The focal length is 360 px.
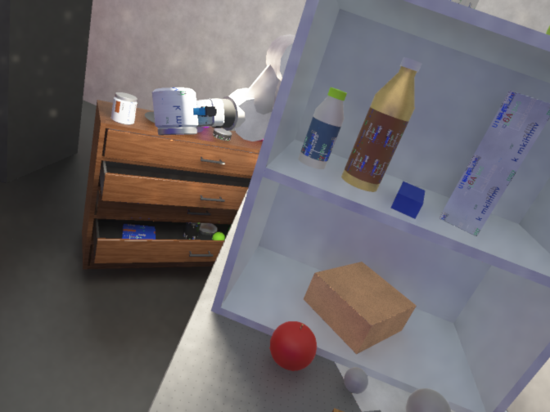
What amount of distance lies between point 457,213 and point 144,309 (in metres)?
1.356

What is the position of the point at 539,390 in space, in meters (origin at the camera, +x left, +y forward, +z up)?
(-0.718, 0.948, -0.500)

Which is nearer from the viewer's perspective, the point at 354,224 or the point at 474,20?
the point at 474,20

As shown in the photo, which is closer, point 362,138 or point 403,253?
point 362,138

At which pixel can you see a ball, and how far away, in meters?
[356, 380], 0.574 meters

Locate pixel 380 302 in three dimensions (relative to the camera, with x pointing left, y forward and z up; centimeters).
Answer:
(-20.6, 69.6, -18.9)

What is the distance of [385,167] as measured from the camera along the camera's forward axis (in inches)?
23.35

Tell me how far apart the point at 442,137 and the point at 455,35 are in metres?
0.228

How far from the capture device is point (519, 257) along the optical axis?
54.2 cm

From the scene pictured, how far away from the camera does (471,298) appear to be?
0.808 meters

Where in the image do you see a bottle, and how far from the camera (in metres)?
[382,129], 0.560 metres

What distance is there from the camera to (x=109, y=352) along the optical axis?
1319 mm

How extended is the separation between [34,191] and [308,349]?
6.830ft

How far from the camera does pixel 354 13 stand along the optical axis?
66.8cm

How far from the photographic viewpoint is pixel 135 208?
62.94 inches

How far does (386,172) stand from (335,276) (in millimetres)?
246

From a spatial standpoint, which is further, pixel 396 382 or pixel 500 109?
pixel 396 382

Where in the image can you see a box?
[358,305]

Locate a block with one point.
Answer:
(408, 199)

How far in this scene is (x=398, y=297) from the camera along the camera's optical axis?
2.411 ft

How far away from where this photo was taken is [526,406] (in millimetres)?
971
